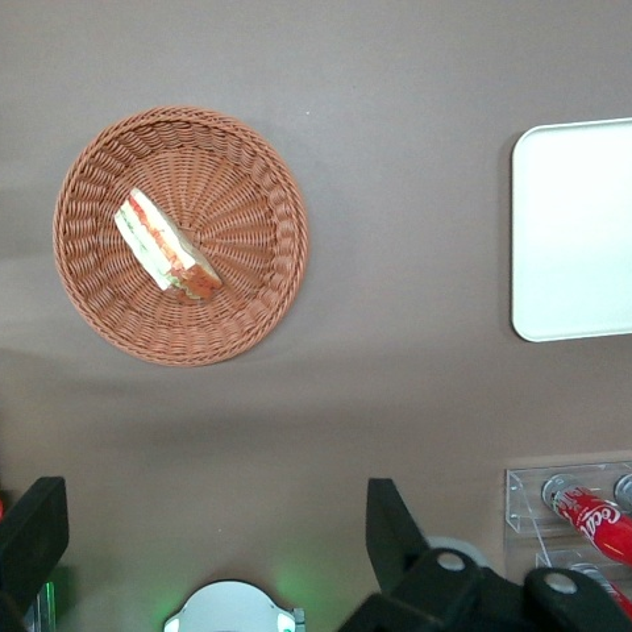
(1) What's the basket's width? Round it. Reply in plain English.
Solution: Somewhere near 29 centimetres.
